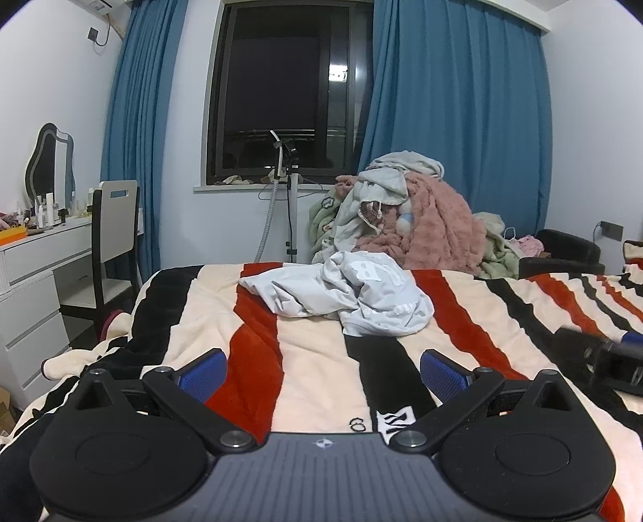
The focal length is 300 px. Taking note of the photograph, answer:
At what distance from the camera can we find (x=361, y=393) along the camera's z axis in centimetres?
34.9

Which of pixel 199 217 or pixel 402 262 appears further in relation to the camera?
pixel 199 217

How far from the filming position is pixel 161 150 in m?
1.610

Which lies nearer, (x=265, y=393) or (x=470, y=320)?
(x=265, y=393)

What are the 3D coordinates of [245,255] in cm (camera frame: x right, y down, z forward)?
(-50.1, -16.8, 185.4)

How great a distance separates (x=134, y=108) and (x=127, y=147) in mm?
271

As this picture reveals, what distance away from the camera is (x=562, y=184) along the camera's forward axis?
1.570m

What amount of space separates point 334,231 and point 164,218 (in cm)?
119.5

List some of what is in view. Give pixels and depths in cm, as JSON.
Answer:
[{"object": "bed", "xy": [474, 321], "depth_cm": 57.4}, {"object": "crumpled grey shirt", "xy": [346, 297], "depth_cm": 55.4}]

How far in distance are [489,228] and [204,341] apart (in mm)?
1423

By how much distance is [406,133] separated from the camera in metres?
1.594

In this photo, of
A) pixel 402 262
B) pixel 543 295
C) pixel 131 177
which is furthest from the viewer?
pixel 131 177

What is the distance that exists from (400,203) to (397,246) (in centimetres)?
19.6

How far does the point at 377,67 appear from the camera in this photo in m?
1.456

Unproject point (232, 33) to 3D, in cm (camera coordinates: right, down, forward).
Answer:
(-64.2, -173.3, 147.9)

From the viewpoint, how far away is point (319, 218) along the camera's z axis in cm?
157.7

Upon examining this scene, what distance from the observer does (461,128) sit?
1581 millimetres

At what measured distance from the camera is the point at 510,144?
158.7 cm
